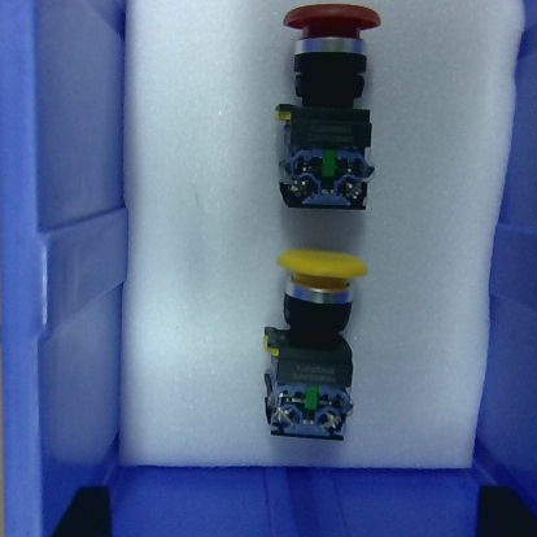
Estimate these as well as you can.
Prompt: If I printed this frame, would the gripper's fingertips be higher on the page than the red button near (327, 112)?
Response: No.

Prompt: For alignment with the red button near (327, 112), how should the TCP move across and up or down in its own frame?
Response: 1.6 cm to the right; 11.5 cm up.

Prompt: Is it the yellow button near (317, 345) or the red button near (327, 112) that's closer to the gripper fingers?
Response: The yellow button.

